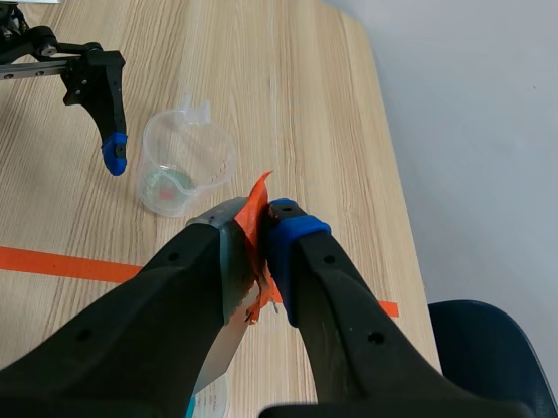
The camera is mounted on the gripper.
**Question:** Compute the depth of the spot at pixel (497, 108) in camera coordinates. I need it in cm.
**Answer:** ~83.2 centimetres

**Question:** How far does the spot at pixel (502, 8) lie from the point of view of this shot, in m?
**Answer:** ~0.723 metres

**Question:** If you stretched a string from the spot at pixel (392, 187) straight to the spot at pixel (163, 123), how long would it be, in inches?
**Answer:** ~16.1 inches

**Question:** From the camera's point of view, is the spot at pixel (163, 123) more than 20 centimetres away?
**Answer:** Yep

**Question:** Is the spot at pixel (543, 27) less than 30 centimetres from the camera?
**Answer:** Nope

